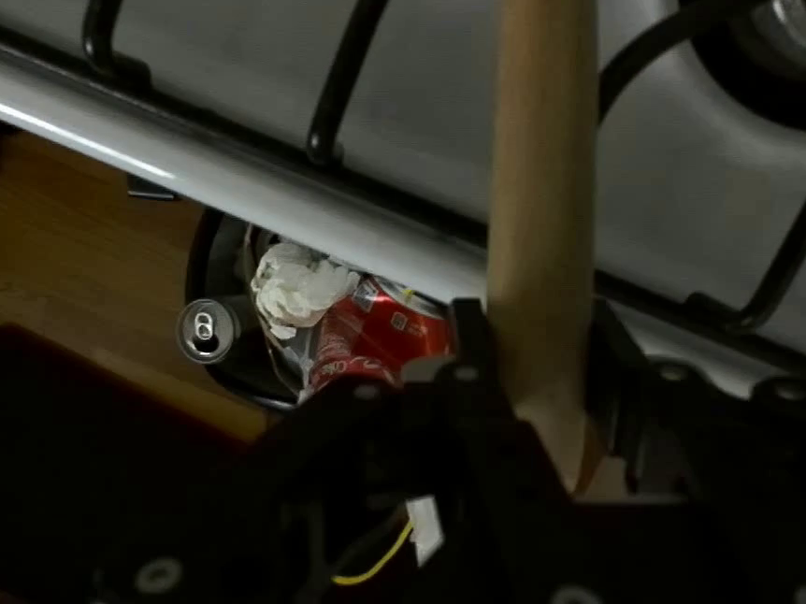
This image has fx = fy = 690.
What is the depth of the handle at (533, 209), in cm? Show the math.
Physical size ≈ 2.3 cm
Opposite edges: (490, 209), (593, 211)
Size in the image = √((593 − 490)² + (211 − 209)²) = 103 px
Distance = focal length × physical size / size in the image = 690 × 2.3 / 103 = 15.4 cm
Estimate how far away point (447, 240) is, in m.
0.195
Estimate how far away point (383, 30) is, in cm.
20.5
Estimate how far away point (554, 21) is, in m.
0.152
